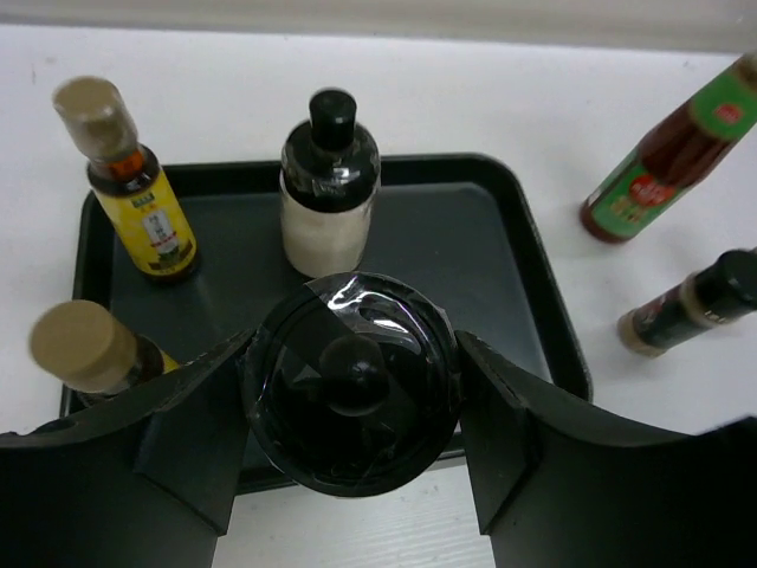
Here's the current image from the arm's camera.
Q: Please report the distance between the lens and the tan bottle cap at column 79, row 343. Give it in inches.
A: 6.4in
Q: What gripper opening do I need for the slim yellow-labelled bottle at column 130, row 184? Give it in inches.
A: 1.5in
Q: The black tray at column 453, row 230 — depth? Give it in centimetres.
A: 39.1cm
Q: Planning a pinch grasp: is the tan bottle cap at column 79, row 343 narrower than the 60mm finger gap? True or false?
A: true
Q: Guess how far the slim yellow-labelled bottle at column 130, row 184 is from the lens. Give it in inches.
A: 9.7in
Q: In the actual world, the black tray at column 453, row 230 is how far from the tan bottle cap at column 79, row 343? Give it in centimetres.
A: 29.5cm
